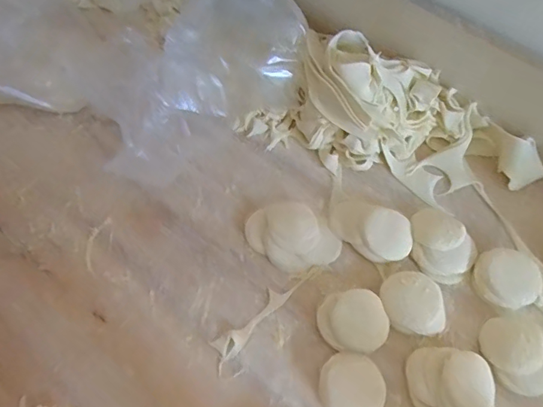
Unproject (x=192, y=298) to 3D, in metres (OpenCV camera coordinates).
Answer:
(-0.089, 0.106, 0.513)

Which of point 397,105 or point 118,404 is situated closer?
point 118,404

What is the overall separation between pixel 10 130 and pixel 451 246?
0.570 m

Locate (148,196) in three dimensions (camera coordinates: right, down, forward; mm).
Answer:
(-151, -9, 551)

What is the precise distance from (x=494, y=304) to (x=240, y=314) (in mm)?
272

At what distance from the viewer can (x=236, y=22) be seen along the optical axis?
528mm

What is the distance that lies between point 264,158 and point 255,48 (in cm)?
13.7

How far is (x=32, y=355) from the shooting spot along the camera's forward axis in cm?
49.3

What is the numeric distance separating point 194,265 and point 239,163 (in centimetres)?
13.9

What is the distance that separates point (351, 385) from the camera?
468 mm

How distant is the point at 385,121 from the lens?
1.768ft

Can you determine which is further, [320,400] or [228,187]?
[228,187]

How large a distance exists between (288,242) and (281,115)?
0.169 meters

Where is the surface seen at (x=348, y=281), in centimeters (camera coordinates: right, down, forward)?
(8.6, 8.8, 52.3)

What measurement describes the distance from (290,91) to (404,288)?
0.899 feet

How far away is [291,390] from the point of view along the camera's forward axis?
0.479 metres

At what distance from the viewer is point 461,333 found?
506mm

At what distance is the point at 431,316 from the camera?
0.485 meters

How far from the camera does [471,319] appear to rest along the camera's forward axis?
1.660 feet

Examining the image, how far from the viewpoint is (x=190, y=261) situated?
20.68 inches
